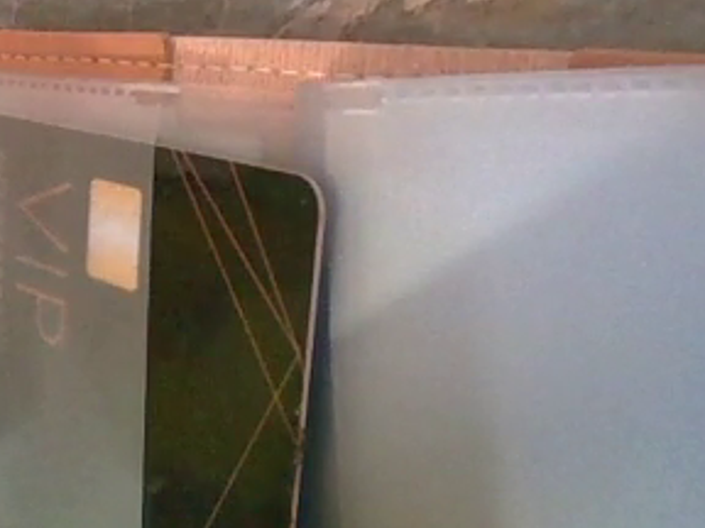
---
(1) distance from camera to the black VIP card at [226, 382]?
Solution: Approx. 10.2 cm.
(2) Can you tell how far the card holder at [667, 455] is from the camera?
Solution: Approx. 8.4 cm.
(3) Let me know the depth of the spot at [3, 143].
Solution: Approx. 12.4 cm.
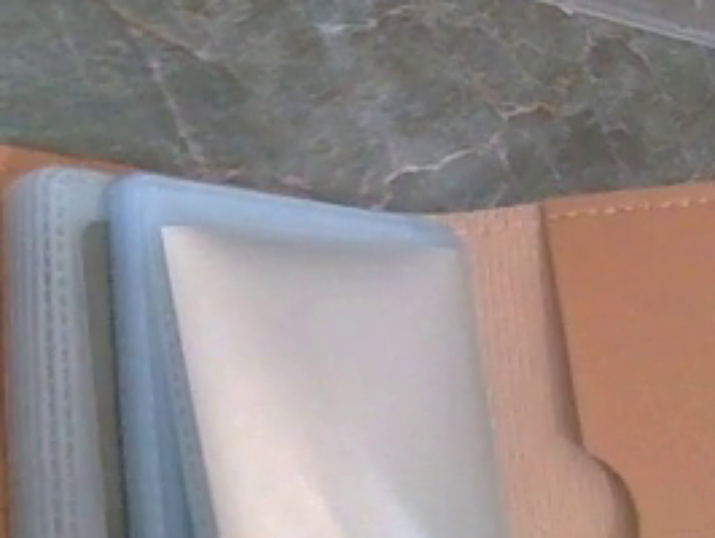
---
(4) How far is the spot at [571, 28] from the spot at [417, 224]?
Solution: Approx. 7.1 cm.
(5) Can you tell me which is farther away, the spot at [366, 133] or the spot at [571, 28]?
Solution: The spot at [571, 28].
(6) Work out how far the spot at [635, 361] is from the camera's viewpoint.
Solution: Approx. 16.5 cm.
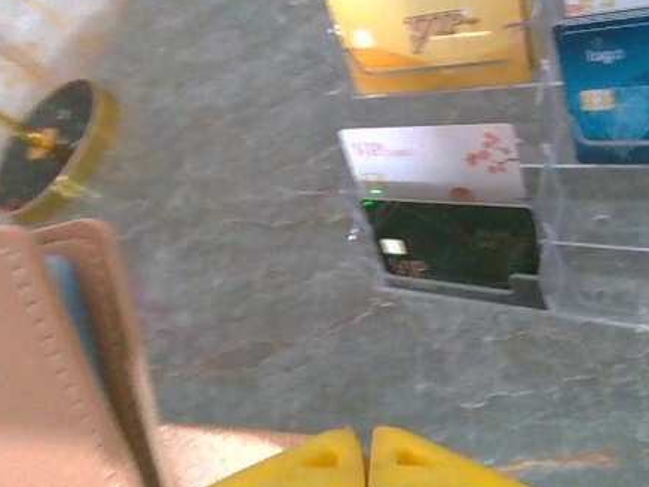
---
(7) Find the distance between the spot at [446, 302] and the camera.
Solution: Approx. 28.4 cm.
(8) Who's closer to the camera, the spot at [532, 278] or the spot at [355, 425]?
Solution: The spot at [532, 278].
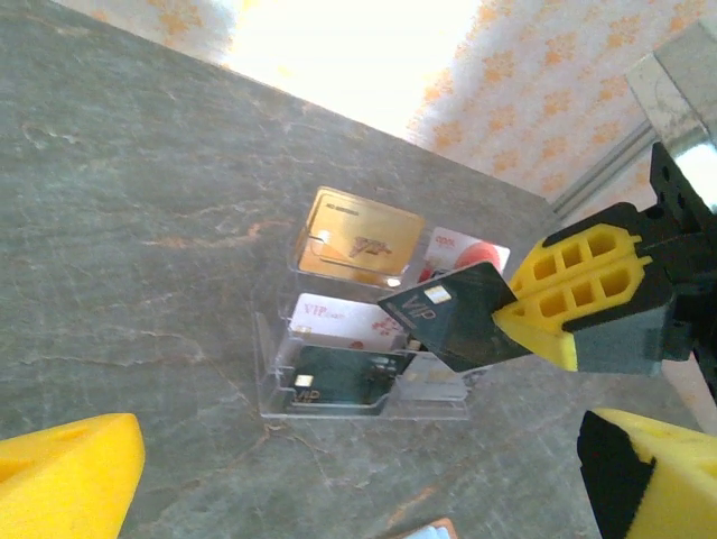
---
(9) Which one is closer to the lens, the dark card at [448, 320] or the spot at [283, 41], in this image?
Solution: The dark card at [448, 320].
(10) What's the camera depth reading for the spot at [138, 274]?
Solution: Approx. 31.3 cm.
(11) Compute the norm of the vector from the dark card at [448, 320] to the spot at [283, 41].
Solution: Approx. 49.1 cm.
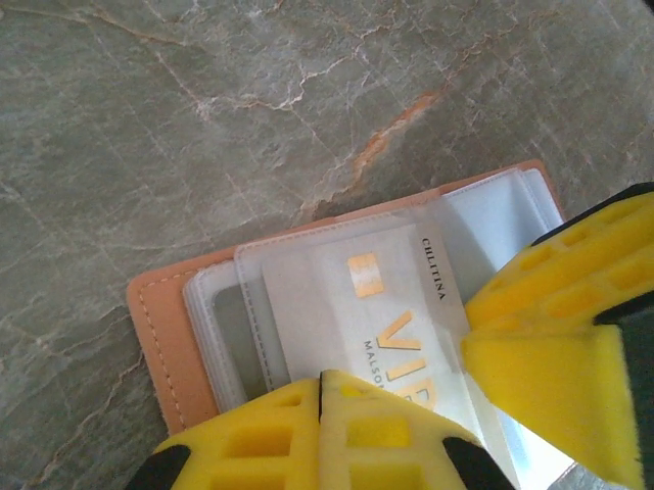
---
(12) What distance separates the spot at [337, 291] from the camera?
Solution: Approx. 10.3 cm.
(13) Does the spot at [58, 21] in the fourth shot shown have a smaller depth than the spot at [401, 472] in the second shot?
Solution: Nope.
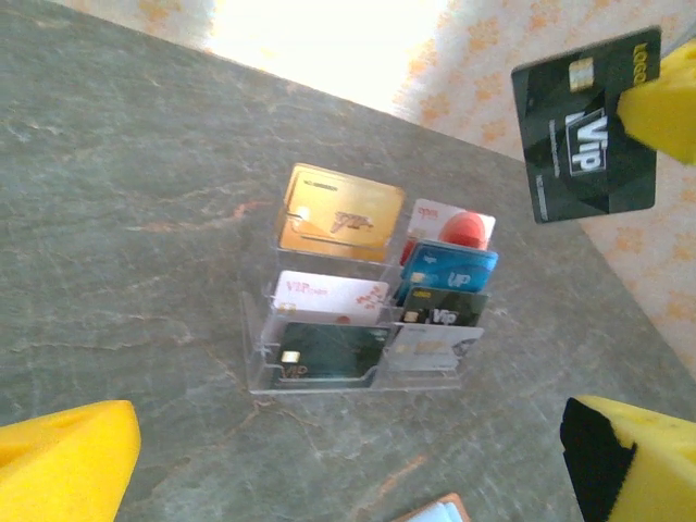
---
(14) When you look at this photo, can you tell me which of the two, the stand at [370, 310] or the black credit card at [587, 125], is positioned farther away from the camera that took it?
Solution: The stand.
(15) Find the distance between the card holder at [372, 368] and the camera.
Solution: Approx. 32.9 cm.
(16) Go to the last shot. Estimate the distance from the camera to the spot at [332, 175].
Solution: Approx. 29.0 cm.
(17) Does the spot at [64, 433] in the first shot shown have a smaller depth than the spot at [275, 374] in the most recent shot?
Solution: Yep.
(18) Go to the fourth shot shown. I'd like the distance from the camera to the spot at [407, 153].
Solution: Approx. 68.3 cm.
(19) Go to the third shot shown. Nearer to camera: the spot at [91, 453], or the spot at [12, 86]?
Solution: The spot at [91, 453].
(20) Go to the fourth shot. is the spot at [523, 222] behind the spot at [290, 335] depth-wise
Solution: Yep.
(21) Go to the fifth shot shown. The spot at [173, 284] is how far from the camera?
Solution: Approx. 9.9 cm.
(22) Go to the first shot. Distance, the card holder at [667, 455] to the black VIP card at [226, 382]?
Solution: Approx. 4.4 cm.
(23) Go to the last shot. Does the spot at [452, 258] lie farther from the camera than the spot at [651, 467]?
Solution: Yep.
